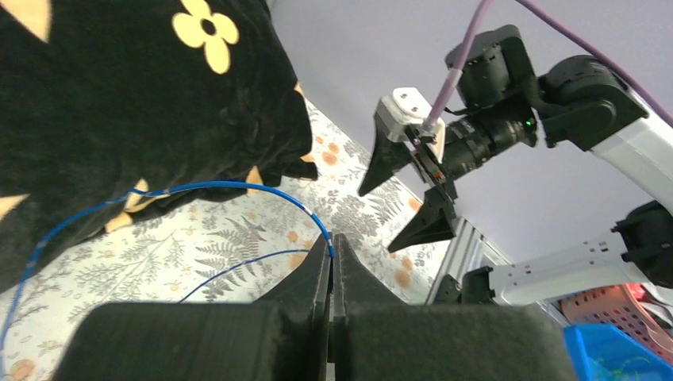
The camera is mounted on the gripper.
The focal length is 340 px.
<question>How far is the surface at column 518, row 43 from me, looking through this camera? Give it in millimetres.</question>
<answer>about 300 mm</answer>
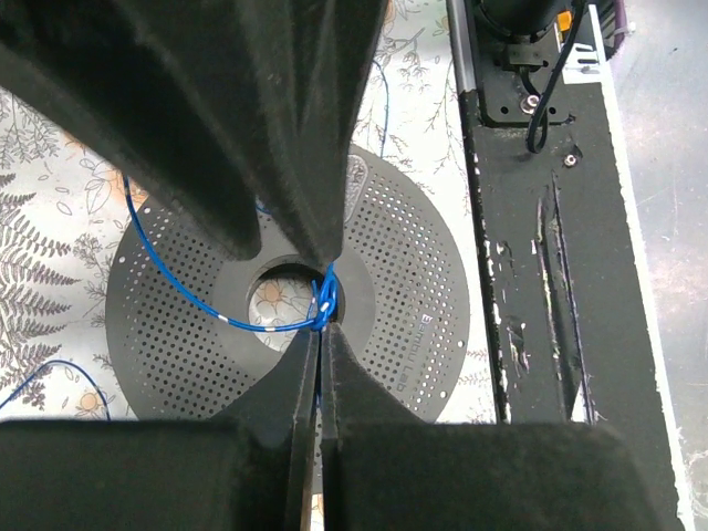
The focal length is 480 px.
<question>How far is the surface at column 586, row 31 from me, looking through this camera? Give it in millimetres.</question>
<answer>about 409 mm</answer>
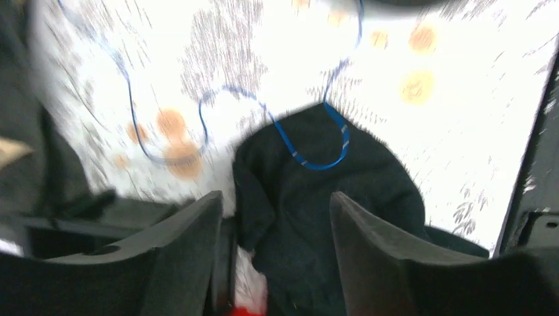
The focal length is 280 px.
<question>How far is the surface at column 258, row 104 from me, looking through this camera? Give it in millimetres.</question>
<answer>about 272 mm</answer>
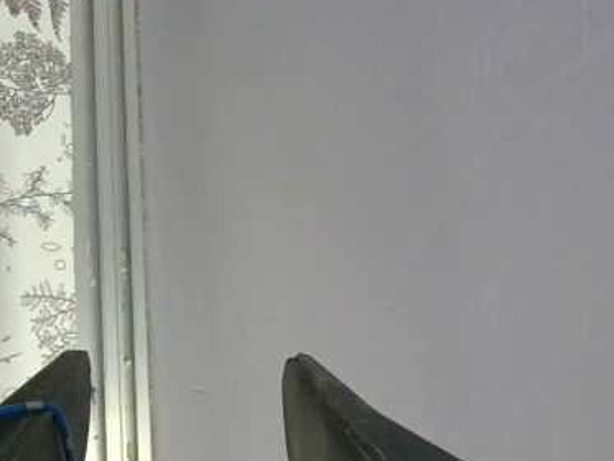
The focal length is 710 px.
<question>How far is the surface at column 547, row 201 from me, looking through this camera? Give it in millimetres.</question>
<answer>about 279 mm</answer>
